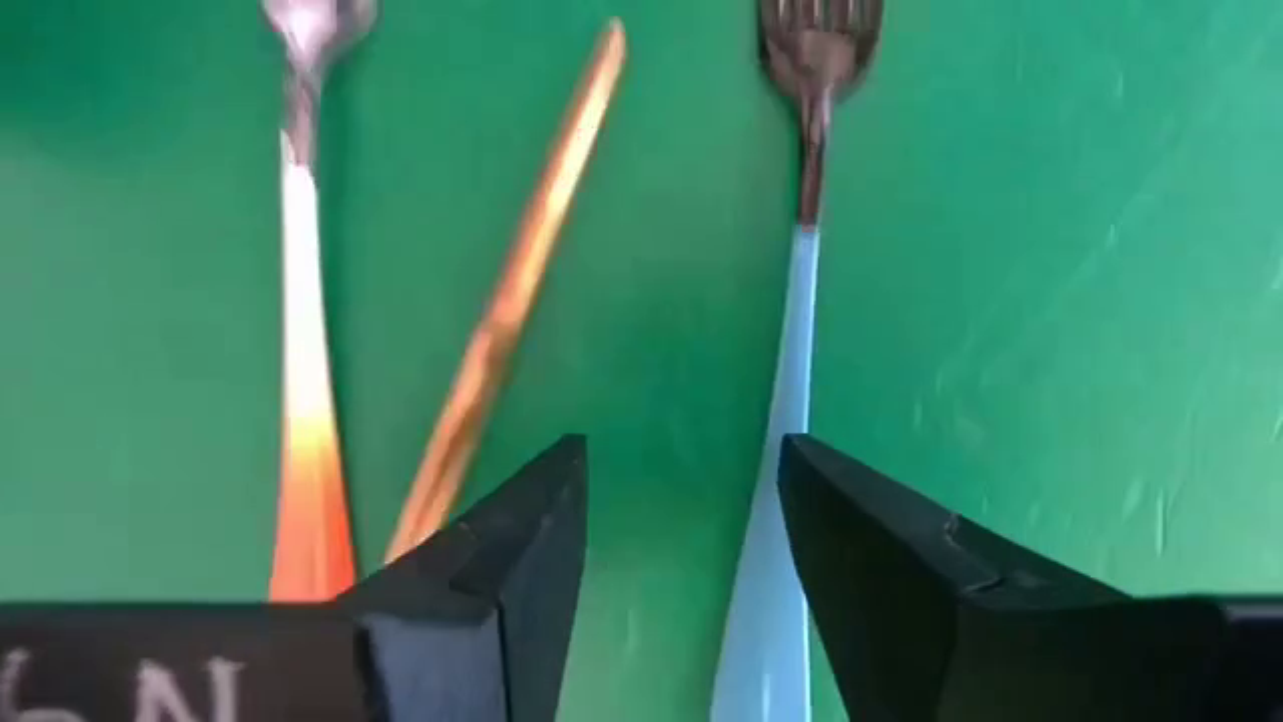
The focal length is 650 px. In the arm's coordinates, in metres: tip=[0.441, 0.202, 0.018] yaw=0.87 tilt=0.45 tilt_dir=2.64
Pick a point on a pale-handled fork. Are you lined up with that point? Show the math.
Pale-handled fork: at (816, 31)
Going straight down, the gripper lands at: (700, 464)
Offset right in the image ≈ 0.022 m
Offset up in the image ≈ 0.078 m
Image right, in the arm's axes = (cos(yaw), sin(yaw)) = (cos(0.87), sin(0.87)) = (0.645, 0.764)
Image up, in the arm's axes = (-sin(yaw), cos(yaw)) = (-0.764, 0.645)
Move = offset right · image right + offset up · image up = 0.022 · (0.645, 0.764) + 0.078 · (-0.764, 0.645) = (-0.045, 0.067) m
Target = tip + move = (0.441, 0.202) + (-0.045, 0.067) = (0.396, 0.269) m
Length of the move = √((-0.045)² + 0.067²) = 0.081 m
Lined up (within 0.02 m)? 0.081 ≥ 0.02, so no
